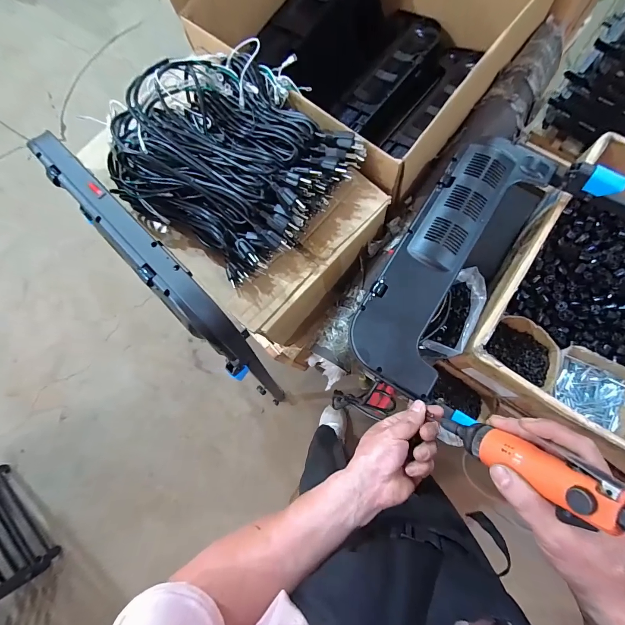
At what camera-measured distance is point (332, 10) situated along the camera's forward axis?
0.758 m

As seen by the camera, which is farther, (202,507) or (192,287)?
(202,507)

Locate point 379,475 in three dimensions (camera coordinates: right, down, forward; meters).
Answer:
(0.082, 0.199, 0.385)

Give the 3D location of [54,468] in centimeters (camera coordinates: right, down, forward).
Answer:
(-118.6, 72.2, 148.5)

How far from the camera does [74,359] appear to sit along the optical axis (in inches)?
62.07

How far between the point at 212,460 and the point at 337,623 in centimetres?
135.1

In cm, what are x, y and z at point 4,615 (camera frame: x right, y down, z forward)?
(-135.1, 133.0, 139.6)

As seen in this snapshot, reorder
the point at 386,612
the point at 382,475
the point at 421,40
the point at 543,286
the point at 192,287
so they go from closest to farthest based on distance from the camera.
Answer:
the point at 386,612
the point at 382,475
the point at 192,287
the point at 543,286
the point at 421,40

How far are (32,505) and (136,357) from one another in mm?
783

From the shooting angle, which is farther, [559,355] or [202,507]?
[202,507]

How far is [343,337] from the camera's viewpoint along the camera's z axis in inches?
23.36

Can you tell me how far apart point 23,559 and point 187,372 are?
1.096 m

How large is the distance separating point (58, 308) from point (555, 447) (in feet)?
6.305

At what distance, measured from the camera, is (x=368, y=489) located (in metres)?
0.381

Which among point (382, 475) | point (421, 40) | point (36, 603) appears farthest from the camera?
point (36, 603)

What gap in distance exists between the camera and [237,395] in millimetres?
1472

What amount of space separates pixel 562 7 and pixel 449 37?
246 millimetres

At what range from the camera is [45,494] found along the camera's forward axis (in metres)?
1.456

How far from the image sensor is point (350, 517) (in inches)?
14.72

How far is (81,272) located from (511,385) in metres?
1.819

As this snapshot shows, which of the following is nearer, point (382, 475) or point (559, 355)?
point (382, 475)

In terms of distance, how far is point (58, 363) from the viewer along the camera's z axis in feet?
5.226

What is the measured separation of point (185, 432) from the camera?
1.466m
